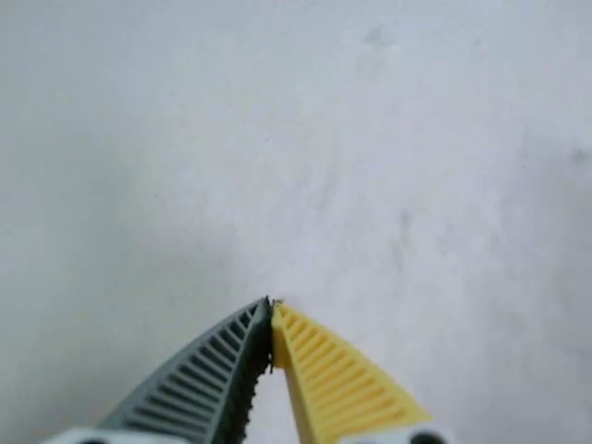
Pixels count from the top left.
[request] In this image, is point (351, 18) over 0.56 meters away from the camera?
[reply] nope
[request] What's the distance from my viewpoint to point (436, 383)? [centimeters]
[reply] 17.1 centimeters
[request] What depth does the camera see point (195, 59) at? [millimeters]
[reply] 239 millimeters
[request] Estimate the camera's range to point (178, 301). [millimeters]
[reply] 179 millimeters
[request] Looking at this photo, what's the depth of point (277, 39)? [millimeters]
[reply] 249 millimeters
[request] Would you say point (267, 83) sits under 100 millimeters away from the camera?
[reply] nope
